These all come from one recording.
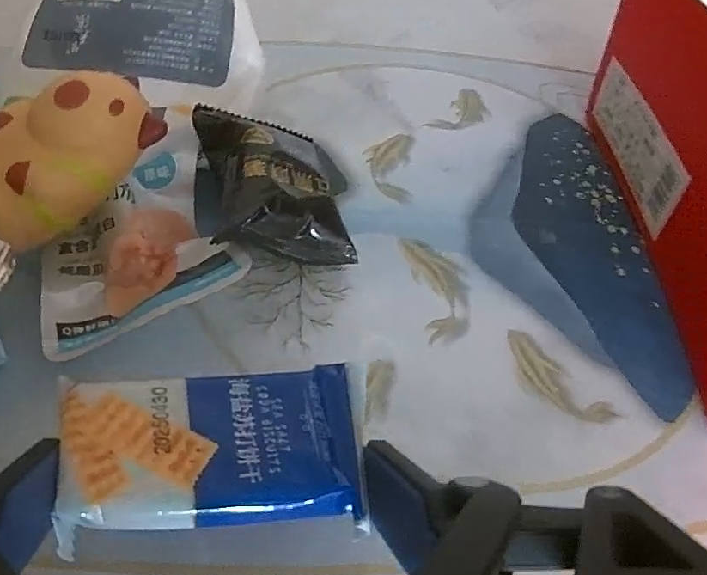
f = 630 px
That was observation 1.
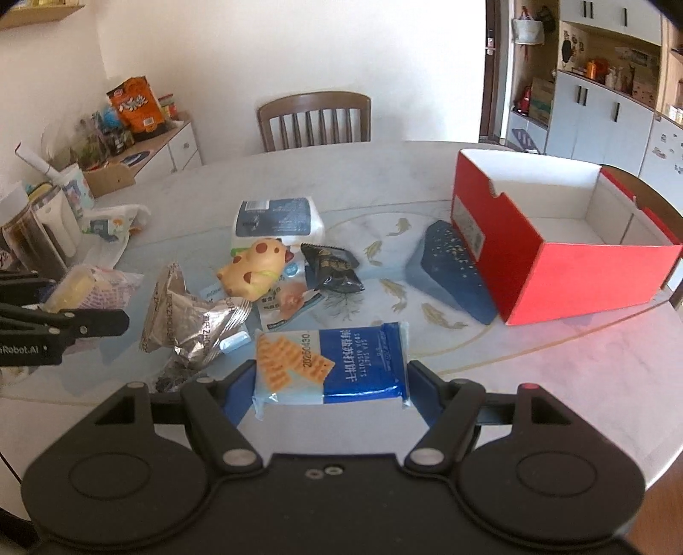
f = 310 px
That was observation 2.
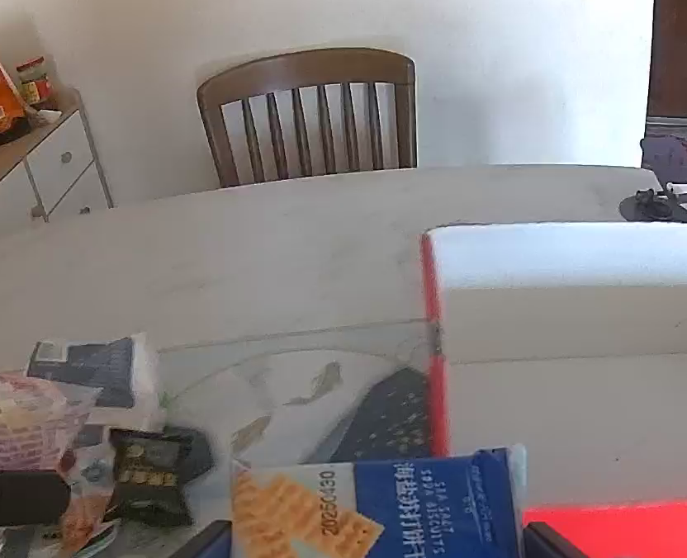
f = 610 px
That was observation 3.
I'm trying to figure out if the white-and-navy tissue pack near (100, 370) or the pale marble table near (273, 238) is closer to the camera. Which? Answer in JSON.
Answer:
{"value": "white-and-navy tissue pack"}
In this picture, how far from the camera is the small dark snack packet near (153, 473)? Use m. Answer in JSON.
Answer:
{"value_m": 0.343}
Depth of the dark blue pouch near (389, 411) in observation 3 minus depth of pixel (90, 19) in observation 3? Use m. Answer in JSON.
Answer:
{"value_m": -0.785}
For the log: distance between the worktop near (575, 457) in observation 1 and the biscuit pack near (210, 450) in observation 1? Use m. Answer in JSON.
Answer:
{"value_m": 0.130}
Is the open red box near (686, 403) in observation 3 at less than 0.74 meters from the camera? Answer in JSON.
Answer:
{"value": true}
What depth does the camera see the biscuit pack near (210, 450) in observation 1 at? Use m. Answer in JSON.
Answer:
{"value_m": 0.130}
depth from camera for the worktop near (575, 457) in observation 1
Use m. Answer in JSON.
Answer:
{"value_m": 0.203}
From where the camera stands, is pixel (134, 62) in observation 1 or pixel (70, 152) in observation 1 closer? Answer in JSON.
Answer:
{"value": "pixel (70, 152) in observation 1"}
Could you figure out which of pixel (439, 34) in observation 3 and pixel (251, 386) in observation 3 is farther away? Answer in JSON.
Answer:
{"value": "pixel (439, 34) in observation 3"}
